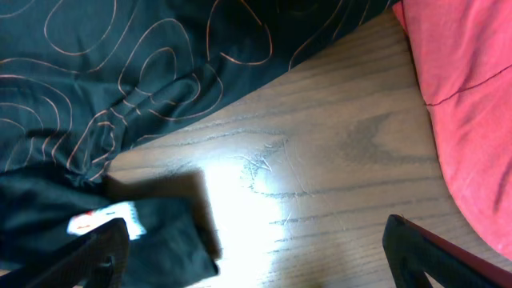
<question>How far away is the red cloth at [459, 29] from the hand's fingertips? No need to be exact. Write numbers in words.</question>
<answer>Nineteen centimetres.</answer>
